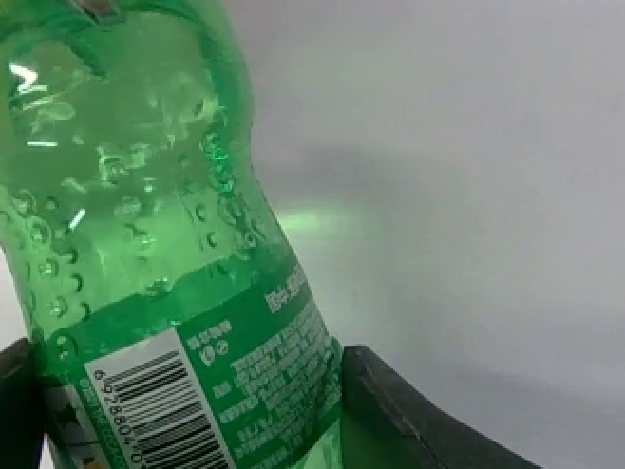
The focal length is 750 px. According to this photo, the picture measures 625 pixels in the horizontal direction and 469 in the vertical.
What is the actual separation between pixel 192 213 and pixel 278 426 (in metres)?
0.038

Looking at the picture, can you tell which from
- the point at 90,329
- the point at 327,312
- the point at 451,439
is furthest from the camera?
the point at 327,312

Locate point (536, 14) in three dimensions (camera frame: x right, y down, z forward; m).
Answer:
(0.075, -0.074, 0.266)

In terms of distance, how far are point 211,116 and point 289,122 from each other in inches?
5.74

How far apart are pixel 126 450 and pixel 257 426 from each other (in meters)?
0.022

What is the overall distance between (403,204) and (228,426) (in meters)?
0.157

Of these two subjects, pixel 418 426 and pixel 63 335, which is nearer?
pixel 418 426

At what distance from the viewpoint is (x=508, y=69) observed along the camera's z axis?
0.265 m

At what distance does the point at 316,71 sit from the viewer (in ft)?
0.893

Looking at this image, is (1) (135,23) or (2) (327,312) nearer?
(1) (135,23)

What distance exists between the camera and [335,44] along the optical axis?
0.893 feet

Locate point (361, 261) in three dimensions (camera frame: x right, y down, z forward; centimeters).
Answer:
(1.7, 0.9, 26.5)

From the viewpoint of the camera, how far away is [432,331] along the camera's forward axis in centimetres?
26.0

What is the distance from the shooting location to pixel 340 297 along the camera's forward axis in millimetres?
264

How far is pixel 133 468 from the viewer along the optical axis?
0.392ft

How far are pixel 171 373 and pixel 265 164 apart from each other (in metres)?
0.161

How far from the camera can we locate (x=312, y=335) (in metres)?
0.134

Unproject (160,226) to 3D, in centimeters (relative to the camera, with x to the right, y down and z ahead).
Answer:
(-2.5, -0.1, 11.9)

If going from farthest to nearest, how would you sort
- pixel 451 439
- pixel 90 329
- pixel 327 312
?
1. pixel 327 312
2. pixel 90 329
3. pixel 451 439

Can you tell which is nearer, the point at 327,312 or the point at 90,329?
the point at 90,329

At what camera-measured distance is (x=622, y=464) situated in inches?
9.84

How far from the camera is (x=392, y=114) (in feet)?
0.879
